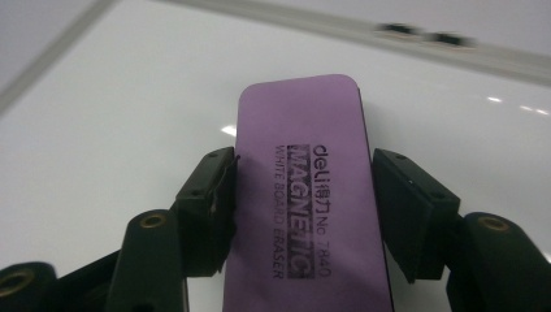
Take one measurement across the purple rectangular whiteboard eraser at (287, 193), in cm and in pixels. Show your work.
Real size ~ 4.2 cm
Endpoints: (237, 193), (373, 193)
Size in pixels = 373 - 237 = 136 px
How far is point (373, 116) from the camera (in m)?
0.140
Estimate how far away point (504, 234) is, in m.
0.061
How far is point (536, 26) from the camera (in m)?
0.156
